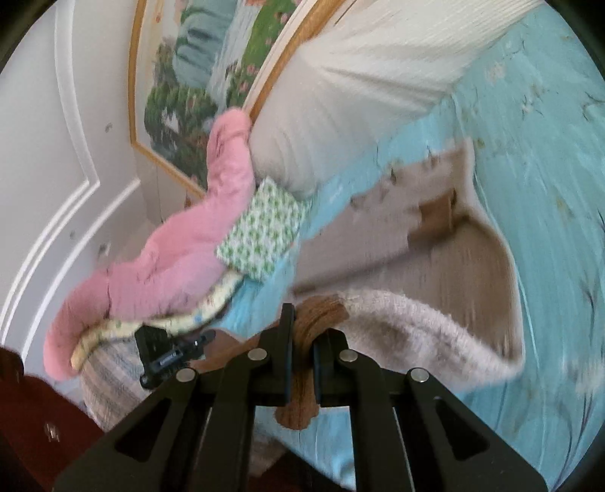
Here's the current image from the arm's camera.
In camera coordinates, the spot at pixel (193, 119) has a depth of 109.2 centimetres.
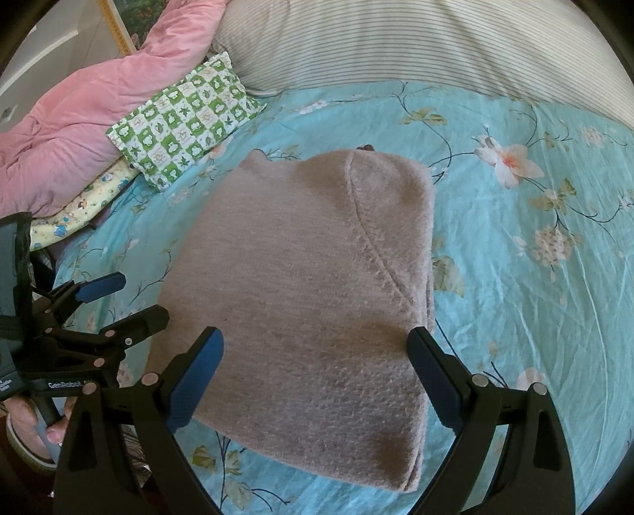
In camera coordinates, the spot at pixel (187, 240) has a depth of 20.0 centimetres.
